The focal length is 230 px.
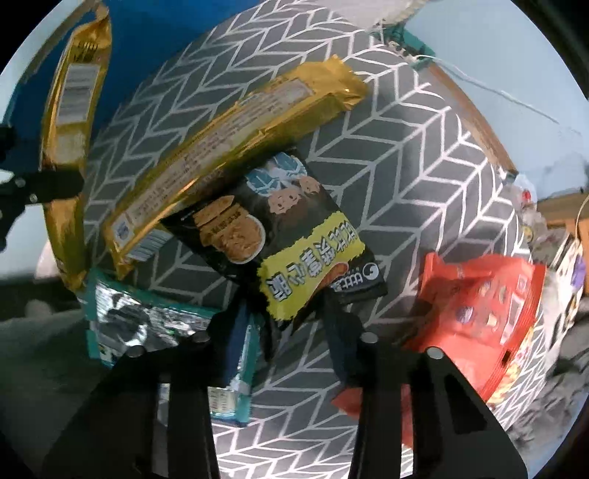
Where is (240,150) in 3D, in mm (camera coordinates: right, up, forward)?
(-23, 47, 113)

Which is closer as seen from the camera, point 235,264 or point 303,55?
point 235,264

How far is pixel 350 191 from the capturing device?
0.138 meters

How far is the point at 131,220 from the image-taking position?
11.9 centimetres

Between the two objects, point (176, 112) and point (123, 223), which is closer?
point (123, 223)

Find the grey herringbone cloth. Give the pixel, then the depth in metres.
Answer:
[405, 147], 0.134 metres

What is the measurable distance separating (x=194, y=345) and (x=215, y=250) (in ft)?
0.160

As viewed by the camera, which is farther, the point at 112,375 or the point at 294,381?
the point at 294,381

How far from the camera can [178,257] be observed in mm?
145

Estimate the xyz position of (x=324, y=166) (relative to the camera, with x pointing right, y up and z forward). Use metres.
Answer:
(0.026, 0.046, 0.139)

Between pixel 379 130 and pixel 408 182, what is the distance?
0.135 feet

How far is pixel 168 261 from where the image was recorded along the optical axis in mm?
145

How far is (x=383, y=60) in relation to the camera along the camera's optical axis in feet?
0.442

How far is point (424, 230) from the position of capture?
0.438ft

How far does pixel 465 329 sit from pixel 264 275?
116 mm

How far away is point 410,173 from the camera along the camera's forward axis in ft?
0.441

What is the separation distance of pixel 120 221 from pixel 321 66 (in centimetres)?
16.2

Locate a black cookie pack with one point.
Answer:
[280, 228]

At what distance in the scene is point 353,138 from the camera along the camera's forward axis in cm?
13.7

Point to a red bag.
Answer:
[479, 302]
